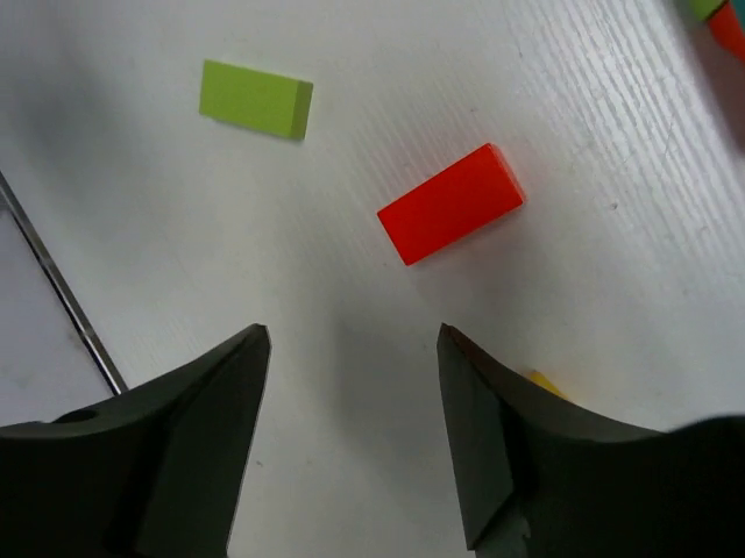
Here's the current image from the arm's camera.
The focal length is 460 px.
(1) As seen in the picture, which way should the gripper move horizontally to make room between itself and the red block near [474, 191]?
Solution: left
(2) Judging by the camera view, is the lime green block near [270, 104] within 20 centimetres of the gripper's fingertips, straight-line? (Y/N)
Solution: Y
(3) Down or up in the picture: which way must the lime green block near [270, 104] go to end up at the red block near [474, 191]?
Solution: down
